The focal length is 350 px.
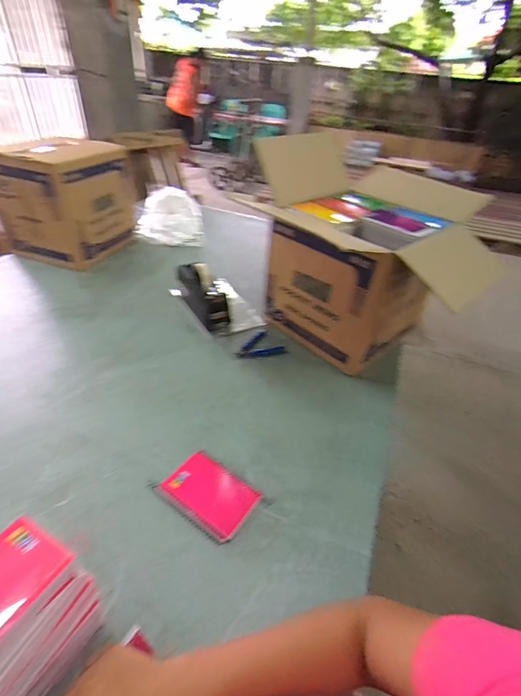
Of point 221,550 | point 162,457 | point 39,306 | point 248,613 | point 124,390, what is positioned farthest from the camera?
point 39,306

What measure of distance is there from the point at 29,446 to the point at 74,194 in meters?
0.72

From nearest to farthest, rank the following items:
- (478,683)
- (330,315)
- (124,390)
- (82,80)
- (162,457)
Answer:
(478,683) → (162,457) → (124,390) → (330,315) → (82,80)

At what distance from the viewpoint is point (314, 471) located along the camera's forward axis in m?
0.59

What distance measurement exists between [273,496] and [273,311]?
1.503 ft

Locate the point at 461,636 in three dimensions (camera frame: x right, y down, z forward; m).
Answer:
(0.162, 0.231, 0.277)

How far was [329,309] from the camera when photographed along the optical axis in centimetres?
73.9

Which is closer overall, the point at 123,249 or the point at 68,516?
the point at 68,516

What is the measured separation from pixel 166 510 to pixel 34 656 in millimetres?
218

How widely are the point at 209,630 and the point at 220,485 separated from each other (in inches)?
6.74

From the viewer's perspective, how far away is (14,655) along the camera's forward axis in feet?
0.96

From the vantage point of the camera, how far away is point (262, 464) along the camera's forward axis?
0.59 metres

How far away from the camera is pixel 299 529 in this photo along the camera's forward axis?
51.5cm

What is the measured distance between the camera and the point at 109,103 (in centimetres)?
211.3

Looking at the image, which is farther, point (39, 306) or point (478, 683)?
point (39, 306)

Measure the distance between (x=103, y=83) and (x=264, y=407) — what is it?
2358 mm

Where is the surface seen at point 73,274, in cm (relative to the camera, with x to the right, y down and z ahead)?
(-54.8, -21.4, 101.1)

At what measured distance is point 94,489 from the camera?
536 millimetres

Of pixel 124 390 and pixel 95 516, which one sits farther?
pixel 124 390

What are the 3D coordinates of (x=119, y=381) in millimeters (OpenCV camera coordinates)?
(-282, 66, 691)

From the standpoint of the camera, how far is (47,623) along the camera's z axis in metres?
0.32

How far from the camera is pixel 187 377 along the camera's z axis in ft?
2.44

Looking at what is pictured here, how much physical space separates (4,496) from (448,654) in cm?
57.8
